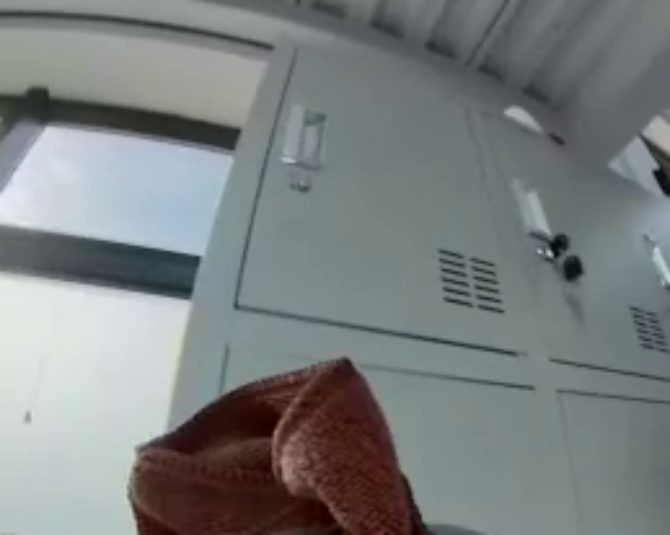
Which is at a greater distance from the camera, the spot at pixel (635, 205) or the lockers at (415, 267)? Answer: spot at pixel (635, 205)
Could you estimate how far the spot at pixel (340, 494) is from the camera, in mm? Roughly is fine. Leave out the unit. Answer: 74
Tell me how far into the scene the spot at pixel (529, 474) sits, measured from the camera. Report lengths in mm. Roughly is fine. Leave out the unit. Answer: 255
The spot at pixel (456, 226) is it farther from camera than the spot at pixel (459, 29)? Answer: Nope
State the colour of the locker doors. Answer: The locker doors are grey.
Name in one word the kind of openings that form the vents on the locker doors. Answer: Slots
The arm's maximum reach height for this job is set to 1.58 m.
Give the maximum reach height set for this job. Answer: 1.58 m
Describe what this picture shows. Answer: A brownish-red cloth is held up in front of a bank of grey metal lockers, with a window to the left.
